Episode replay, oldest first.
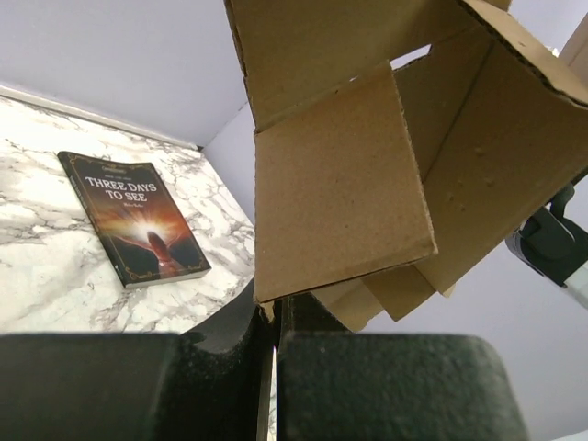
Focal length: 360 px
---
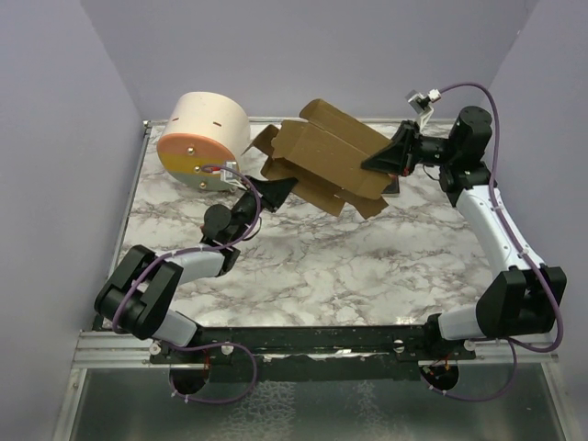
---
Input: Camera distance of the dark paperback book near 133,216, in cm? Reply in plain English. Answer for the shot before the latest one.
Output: It's about 48.8cm away.
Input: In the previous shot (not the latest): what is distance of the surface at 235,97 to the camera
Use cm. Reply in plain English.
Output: Looks like 82.4cm.
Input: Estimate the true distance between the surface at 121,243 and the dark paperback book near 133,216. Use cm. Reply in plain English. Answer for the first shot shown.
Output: 6.1cm
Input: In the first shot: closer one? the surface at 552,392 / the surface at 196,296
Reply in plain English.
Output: Going with the surface at 196,296.
